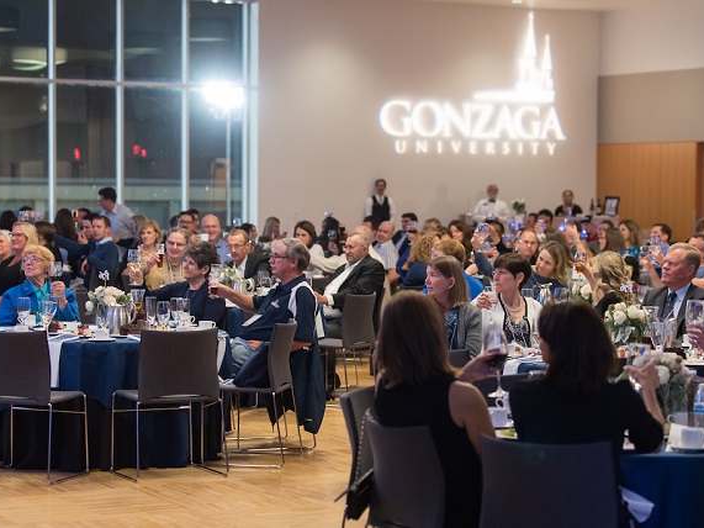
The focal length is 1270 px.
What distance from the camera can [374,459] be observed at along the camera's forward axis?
4.49 metres

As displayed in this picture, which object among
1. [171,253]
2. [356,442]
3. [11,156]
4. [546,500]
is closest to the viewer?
[546,500]

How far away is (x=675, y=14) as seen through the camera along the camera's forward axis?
67.8ft

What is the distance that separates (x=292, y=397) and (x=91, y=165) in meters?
12.1

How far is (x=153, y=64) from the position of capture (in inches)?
776

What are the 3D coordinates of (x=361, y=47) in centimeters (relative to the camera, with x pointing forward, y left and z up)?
(2054, -16, 350)

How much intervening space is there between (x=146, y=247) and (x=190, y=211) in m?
4.28

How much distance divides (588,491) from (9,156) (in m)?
16.4

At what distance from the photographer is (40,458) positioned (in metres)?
7.75

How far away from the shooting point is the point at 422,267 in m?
11.2

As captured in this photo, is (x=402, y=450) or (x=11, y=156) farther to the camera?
(x=11, y=156)

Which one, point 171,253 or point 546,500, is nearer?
point 546,500

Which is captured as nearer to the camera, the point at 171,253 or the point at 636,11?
the point at 171,253

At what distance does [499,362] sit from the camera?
4.66m

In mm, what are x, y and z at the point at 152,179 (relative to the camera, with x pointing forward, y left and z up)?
(19983, 3122, 1321)

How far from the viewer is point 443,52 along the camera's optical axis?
21.1 meters

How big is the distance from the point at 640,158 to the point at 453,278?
1556cm

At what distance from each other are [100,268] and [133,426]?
5196 mm

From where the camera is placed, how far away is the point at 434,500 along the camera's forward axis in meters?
4.31

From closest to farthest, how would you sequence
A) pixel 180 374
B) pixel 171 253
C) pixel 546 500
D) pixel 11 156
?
1. pixel 546 500
2. pixel 180 374
3. pixel 171 253
4. pixel 11 156

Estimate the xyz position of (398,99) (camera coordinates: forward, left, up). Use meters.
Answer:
(20.89, -0.77, 2.71)

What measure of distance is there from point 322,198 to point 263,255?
8798mm

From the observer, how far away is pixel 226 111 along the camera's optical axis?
2018cm
